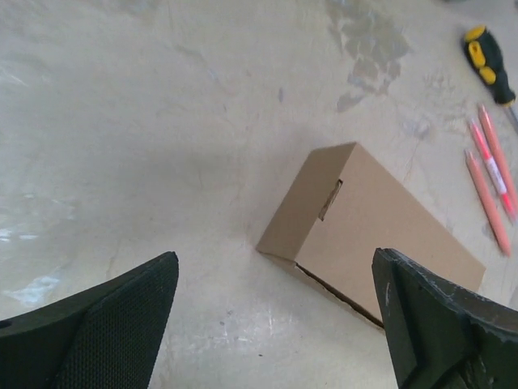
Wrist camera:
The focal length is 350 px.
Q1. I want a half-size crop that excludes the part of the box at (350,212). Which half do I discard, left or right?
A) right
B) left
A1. A)

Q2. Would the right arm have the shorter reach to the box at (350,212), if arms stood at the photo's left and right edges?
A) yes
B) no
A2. A)

